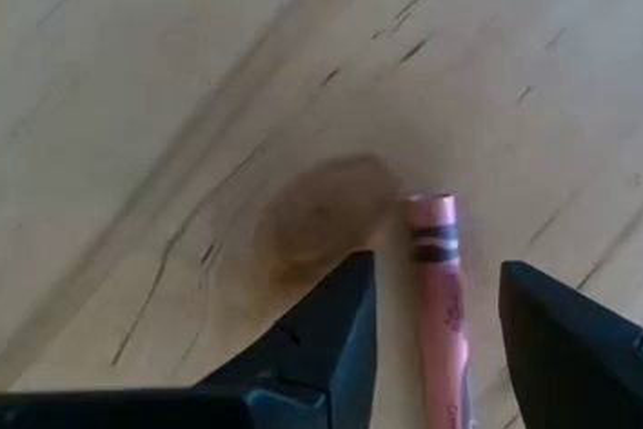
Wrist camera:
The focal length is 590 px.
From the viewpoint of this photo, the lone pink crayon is 11 centimeters away.
